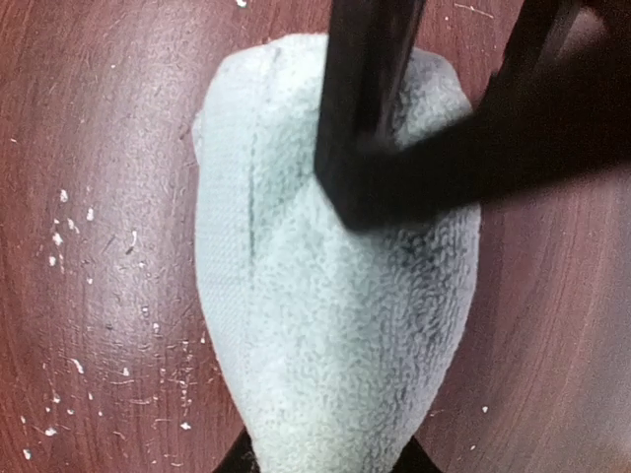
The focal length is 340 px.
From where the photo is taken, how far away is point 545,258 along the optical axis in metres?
0.113

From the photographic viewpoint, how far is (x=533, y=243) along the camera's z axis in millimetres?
112

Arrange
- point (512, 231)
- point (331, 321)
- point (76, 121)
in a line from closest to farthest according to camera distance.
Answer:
point (331, 321) → point (76, 121) → point (512, 231)

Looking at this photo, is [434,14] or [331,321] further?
[434,14]

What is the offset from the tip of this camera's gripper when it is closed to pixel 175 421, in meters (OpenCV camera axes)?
(-0.054, 0.013, 0.009)

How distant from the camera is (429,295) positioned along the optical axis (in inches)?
2.20

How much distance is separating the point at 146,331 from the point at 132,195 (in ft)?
0.146

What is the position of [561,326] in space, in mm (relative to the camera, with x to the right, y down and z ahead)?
(107, 41, 118)

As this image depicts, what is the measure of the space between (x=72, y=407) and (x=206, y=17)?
0.154m

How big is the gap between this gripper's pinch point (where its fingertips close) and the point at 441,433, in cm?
5.9

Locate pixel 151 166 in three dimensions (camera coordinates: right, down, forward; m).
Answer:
(-0.052, -0.021, 0.093)

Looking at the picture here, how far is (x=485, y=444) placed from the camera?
0.390 ft

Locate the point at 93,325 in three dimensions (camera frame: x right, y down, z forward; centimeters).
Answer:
(-7.9, 3.2, 9.5)

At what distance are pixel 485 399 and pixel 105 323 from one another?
148 mm

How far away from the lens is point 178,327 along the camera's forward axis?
98mm

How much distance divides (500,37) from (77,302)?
18.6 centimetres

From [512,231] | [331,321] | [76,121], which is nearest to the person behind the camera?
[331,321]

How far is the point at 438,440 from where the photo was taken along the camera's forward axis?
0.115m

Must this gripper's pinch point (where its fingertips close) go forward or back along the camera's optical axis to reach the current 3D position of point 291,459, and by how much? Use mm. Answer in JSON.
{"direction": "back", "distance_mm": 42}

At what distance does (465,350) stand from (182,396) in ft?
0.339

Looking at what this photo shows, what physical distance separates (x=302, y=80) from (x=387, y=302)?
0.129 feet

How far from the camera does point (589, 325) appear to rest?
0.396ft

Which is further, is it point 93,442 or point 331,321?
point 93,442

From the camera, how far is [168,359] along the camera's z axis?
0.099 m

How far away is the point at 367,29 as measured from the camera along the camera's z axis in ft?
0.110

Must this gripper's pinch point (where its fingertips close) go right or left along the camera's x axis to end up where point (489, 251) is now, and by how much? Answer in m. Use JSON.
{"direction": "right", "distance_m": 0.059}
